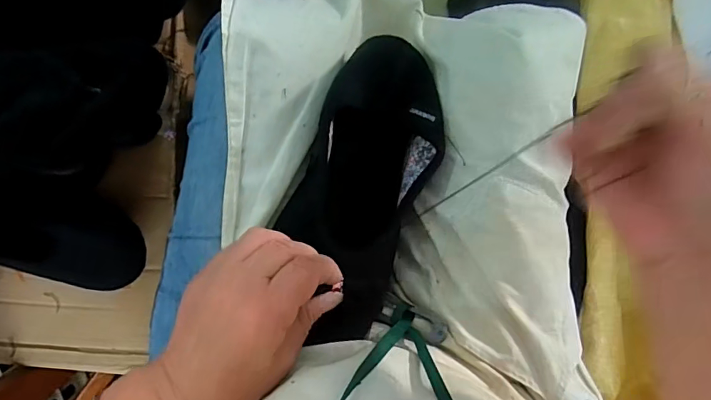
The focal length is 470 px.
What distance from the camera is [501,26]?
1.175 ft

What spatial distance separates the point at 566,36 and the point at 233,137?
0.884 feet

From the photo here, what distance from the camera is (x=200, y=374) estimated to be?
267mm

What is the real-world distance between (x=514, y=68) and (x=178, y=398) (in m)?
0.309

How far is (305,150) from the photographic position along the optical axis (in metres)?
0.357

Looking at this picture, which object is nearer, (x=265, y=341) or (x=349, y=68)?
(x=265, y=341)

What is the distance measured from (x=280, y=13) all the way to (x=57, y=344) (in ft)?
1.520

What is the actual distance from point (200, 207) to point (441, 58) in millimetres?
222

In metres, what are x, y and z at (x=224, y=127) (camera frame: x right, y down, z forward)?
(-0.097, -0.054, 0.345)

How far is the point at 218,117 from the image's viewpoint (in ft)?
1.138

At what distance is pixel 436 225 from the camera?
0.372 m

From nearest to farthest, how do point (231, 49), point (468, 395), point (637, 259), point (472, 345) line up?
point (637, 259) → point (468, 395) → point (231, 49) → point (472, 345)

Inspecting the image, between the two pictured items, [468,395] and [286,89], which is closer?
[468,395]

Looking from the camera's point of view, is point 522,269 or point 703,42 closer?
point 522,269

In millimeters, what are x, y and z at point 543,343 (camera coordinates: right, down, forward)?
(149, 113, 367)

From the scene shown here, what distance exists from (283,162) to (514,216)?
0.178 meters

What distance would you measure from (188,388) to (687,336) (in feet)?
0.875

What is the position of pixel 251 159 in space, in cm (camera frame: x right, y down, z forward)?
(-7.8, -3.0, 34.8)

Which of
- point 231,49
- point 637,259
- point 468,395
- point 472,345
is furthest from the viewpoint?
point 472,345

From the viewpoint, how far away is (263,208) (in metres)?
0.354

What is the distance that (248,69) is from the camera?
335mm

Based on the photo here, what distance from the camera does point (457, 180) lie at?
0.359 m

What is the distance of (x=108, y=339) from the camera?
54.6 cm
